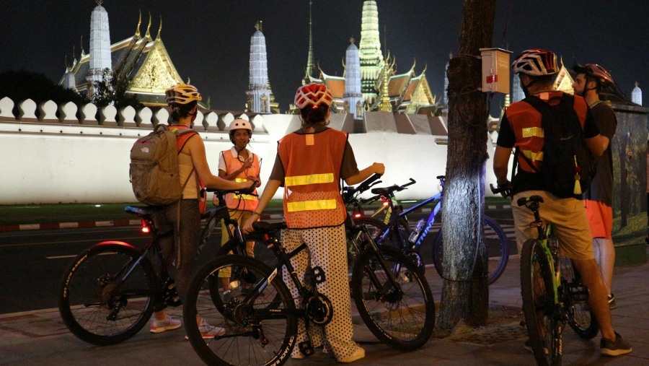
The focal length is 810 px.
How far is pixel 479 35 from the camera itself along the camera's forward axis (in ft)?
18.2

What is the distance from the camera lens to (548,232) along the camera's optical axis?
4508 mm

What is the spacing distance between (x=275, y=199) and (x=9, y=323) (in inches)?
1035

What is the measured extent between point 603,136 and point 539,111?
98 cm

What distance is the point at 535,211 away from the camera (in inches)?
172

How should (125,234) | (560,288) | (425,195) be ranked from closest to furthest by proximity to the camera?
(560,288)
(125,234)
(425,195)

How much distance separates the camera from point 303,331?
4543mm

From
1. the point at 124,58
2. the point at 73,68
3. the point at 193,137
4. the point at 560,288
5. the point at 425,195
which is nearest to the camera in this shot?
the point at 560,288

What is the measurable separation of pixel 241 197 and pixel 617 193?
15.0ft

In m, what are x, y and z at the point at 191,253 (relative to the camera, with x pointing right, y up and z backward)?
(-0.88, -0.47, -5.33)

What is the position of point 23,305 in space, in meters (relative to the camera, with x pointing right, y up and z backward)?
(-2.65, -1.07, -7.10)

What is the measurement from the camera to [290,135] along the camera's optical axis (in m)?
4.66

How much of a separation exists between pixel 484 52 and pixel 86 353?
3.19 m

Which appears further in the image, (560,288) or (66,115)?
(66,115)

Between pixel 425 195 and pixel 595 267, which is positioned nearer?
pixel 595 267

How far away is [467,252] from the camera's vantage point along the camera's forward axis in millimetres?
5500

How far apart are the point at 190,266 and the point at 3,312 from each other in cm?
229

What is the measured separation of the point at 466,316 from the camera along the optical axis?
5438mm

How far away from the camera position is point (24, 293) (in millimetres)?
7742

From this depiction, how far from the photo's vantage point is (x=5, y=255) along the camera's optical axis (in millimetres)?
11055

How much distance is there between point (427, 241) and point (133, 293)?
8796 mm

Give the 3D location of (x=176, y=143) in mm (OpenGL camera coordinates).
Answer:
(-975, 261, -5312)

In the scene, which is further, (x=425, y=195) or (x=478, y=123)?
(x=425, y=195)
